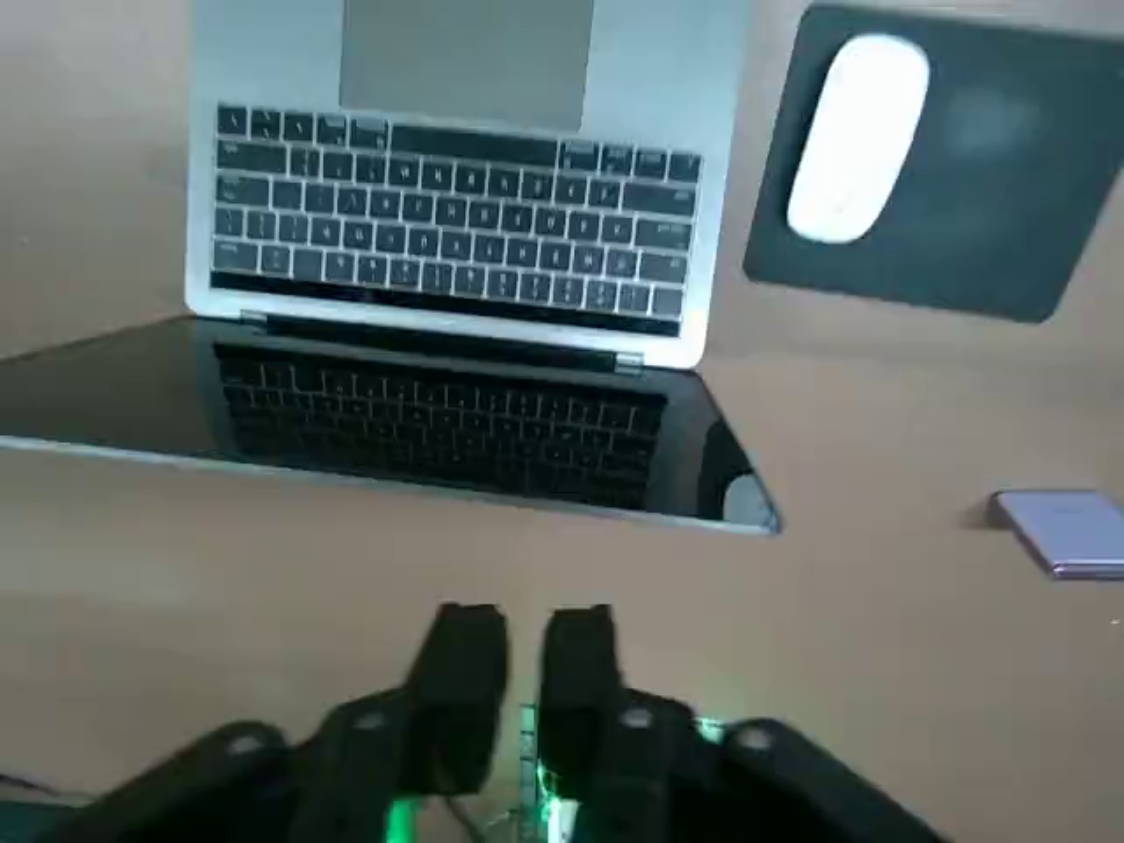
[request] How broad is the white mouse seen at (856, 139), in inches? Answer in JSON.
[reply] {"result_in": 2.4}
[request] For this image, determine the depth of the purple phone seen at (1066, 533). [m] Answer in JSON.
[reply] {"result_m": 0.476}
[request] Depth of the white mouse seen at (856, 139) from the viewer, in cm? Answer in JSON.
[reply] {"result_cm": 39.9}
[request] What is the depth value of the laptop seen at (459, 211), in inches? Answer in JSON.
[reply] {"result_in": 15.4}
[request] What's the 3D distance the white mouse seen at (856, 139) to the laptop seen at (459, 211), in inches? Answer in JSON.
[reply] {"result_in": 9.4}
